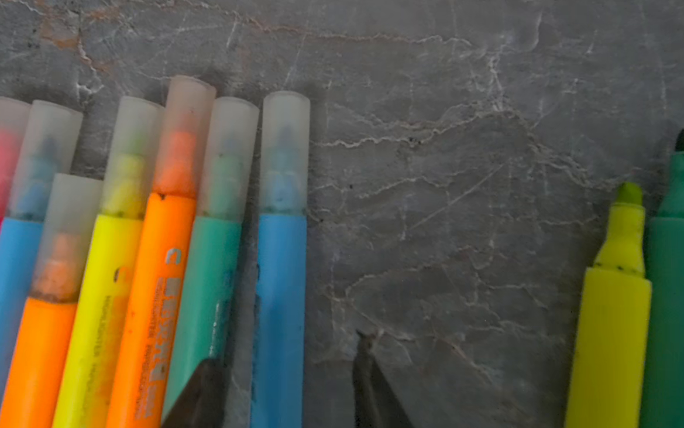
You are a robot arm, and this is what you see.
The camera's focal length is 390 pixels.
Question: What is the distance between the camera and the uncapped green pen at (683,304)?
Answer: 12.9 centimeters from the camera.

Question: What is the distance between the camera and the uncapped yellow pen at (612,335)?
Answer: 12.7 centimeters from the camera.

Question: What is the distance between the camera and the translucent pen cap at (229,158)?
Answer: 11.8 centimeters from the camera.

